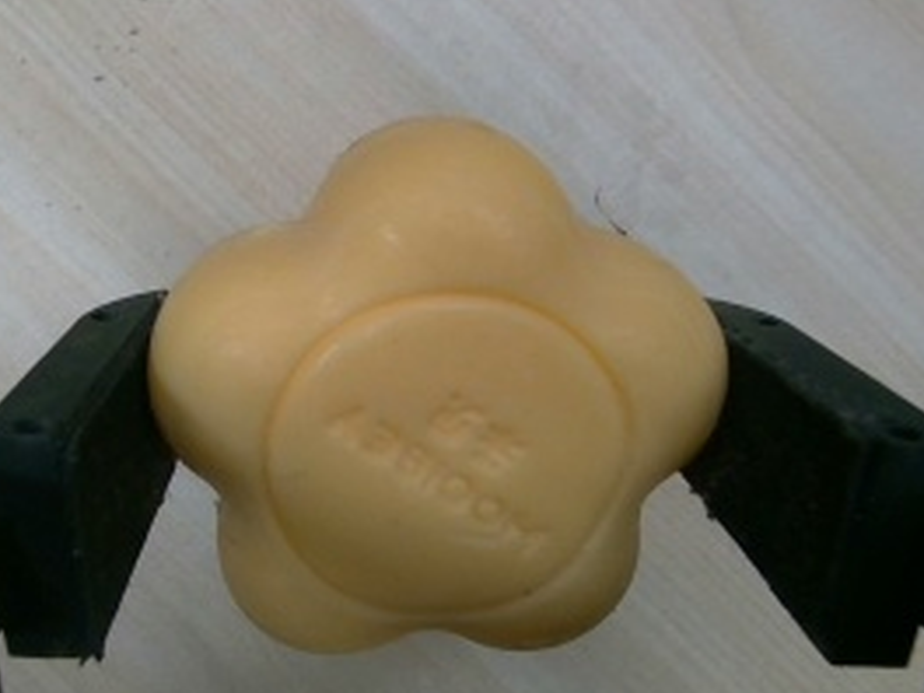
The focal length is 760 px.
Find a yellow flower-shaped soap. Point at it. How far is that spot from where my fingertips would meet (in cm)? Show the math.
Where the fingertips would meet: at (415, 341), depth ≈ 11.2 cm
Yellow flower-shaped soap: at (442, 365), depth ≈ 7.0 cm
Forward = object depth - fingertip depth = 7.0 - 11.2 = -4.2 cm
Right of the fingertips ≈ -0.1 cm
Down from the fingertips ≈ 0.0 cm
Distance = sqrt(forward^2 + right^2 + down^2) = sqrt((-4.2)^2 + (-0.1)^2 + 0.0^2) = 4.2 cm
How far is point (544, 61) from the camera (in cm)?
16.0
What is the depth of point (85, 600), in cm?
6.9
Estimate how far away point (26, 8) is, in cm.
15.9
